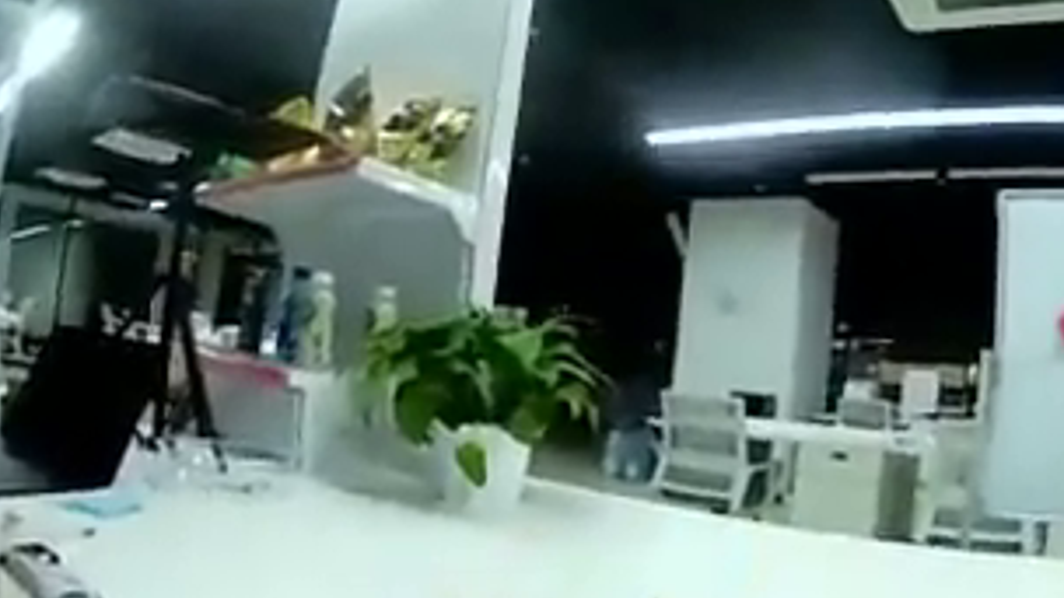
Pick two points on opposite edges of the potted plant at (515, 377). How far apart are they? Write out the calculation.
Real size ~ 29.1 cm
Edges: (407, 439), (574, 344)
Size in the image = sqrt((574 - 407)**2 + (439 - 344)**2) = 192 px
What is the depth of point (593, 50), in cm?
375.1
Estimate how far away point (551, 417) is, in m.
1.103
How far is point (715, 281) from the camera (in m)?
6.076
